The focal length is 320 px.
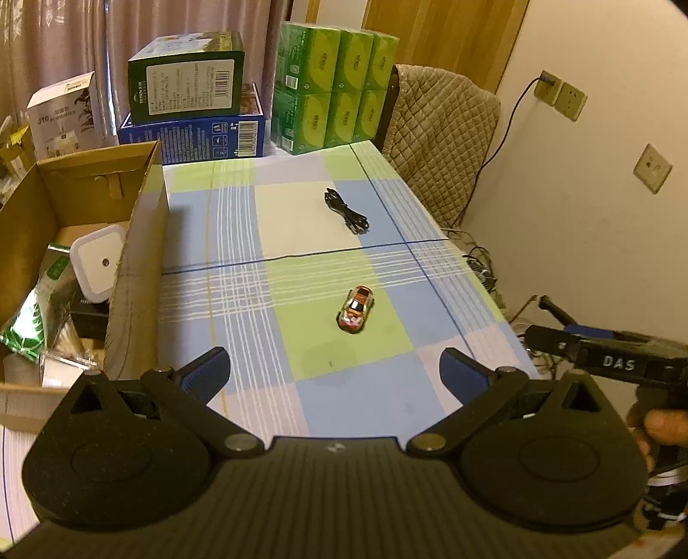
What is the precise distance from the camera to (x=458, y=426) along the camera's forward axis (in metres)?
0.064

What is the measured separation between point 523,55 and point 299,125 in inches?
29.70

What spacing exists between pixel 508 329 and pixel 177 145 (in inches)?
24.97

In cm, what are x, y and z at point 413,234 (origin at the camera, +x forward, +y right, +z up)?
(51.9, 12.8, 6.2)

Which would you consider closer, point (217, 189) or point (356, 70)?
point (217, 189)

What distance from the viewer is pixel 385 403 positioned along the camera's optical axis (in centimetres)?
31.7

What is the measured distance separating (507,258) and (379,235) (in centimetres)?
67.0

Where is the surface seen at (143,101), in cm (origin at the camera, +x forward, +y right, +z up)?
(41.9, -32.9, 29.2)

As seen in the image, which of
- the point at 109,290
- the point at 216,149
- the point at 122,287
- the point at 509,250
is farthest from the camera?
the point at 509,250

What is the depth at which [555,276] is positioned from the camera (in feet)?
2.566

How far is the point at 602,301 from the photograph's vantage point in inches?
25.07

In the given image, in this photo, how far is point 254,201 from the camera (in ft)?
1.640

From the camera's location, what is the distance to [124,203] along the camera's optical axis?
393 mm

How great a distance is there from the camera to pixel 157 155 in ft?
1.126

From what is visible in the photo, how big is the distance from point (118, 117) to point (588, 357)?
179.5 cm

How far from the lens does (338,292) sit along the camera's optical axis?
41.1cm

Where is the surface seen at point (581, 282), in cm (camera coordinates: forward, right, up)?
(70.0, 68.1, -2.8)

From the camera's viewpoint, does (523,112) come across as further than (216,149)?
Yes

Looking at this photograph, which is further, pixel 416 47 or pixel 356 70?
pixel 416 47

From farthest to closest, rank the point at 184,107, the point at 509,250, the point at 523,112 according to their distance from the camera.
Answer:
1. the point at 509,250
2. the point at 523,112
3. the point at 184,107

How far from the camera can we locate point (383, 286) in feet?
1.412

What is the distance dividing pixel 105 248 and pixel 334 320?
0.875 ft

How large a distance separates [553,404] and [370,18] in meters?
0.813
